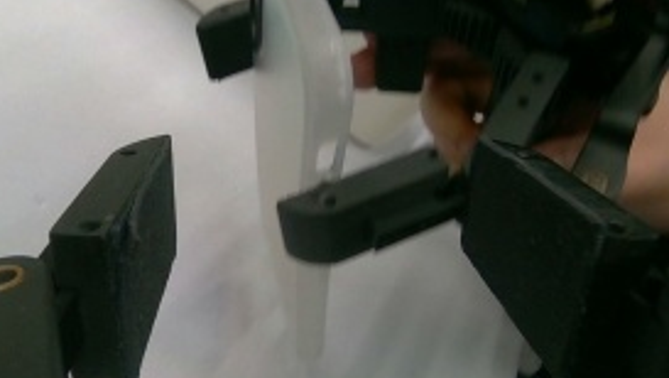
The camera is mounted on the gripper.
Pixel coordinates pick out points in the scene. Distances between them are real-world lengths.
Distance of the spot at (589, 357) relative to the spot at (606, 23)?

11.0 centimetres

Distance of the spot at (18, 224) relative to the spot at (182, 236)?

7.4 centimetres

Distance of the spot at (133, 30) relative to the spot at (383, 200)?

25.7 centimetres

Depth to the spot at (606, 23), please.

15.6 centimetres

